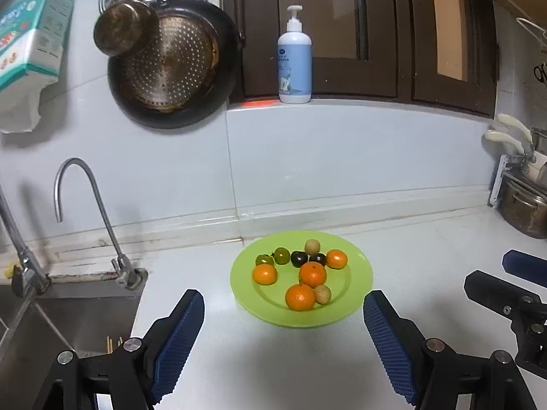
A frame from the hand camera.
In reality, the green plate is 212 millimeters wide.
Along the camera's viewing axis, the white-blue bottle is 348 millimeters out.
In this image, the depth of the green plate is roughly 371 millimeters.
